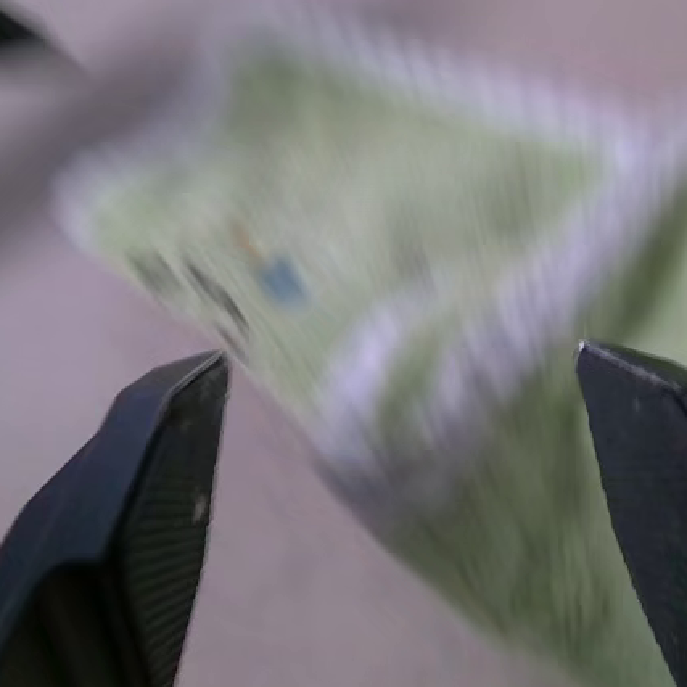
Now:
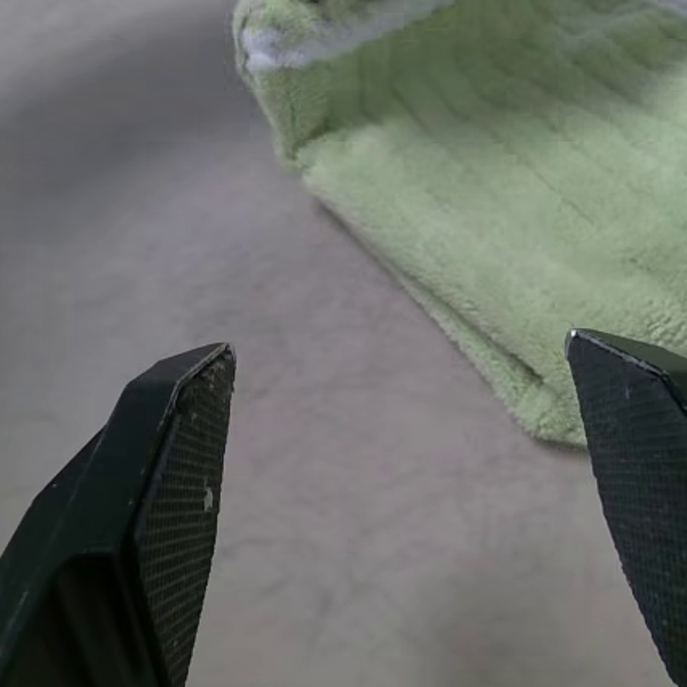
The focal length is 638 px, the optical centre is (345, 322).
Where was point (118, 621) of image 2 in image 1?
on the gripper
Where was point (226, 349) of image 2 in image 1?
on the gripper
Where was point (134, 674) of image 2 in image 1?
on the gripper
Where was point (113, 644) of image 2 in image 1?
on the gripper
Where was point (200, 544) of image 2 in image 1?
on the gripper
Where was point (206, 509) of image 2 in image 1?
on the gripper
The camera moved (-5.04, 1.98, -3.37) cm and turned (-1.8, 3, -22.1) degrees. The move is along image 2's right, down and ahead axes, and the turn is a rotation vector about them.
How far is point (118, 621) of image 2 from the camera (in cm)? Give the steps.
Same point in image 1: it moves with the camera, so can't triangulate
Estimated depth ≈ 6.1 cm
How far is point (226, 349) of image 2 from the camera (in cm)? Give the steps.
Same point in image 1: it moves with the camera, so can't triangulate
Estimated depth ≈ 10.4 cm
